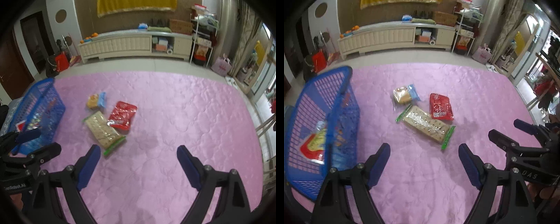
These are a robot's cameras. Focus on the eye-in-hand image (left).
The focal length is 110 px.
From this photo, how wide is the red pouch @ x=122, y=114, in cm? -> Around 6.1 cm, I'd say.
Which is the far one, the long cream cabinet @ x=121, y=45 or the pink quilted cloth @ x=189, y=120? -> It would be the long cream cabinet.
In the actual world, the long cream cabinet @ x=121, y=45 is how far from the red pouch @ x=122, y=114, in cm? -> About 136.4 cm.
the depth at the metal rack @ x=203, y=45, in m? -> Looks like 0.961 m.
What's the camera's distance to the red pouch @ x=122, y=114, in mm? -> Approximately 278 mm.
